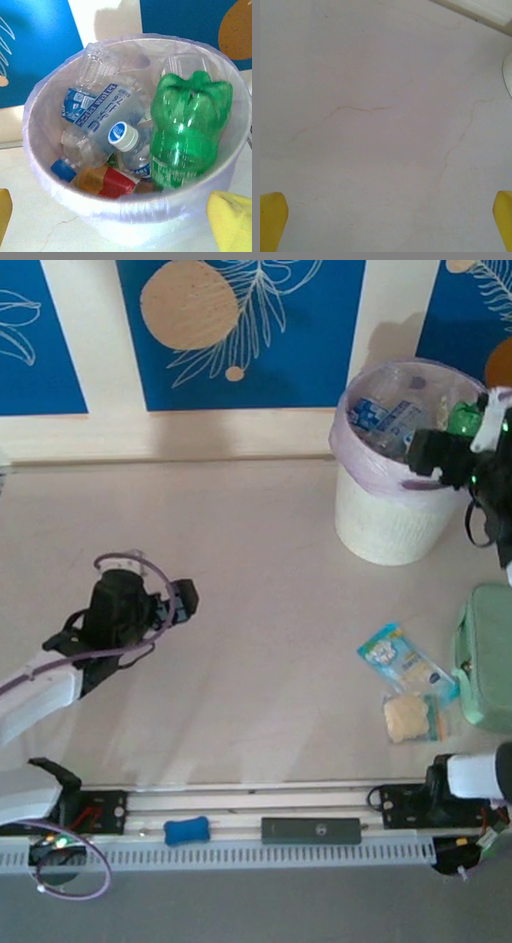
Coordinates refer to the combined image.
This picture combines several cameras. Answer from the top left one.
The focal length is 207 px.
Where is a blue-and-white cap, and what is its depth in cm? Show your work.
Pixel: (122, 134)
Edge pixels: (110, 129), (136, 144)
Span in pixels = sqrt((136 - 110)^2 + (144 - 129)^2) = 30 px
Real span: about 3.6 cm
Distance = focal length * real span / span in pixels = 207 * 3.6 / 30 = 24.8 cm
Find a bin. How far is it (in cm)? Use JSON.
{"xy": [45, 173], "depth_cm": 20.4}
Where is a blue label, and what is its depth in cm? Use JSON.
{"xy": [102, 115], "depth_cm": 25.7}
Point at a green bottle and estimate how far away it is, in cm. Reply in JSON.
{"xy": [189, 131], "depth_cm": 15.9}
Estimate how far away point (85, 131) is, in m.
0.257
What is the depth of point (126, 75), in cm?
37.4
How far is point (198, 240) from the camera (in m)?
0.390
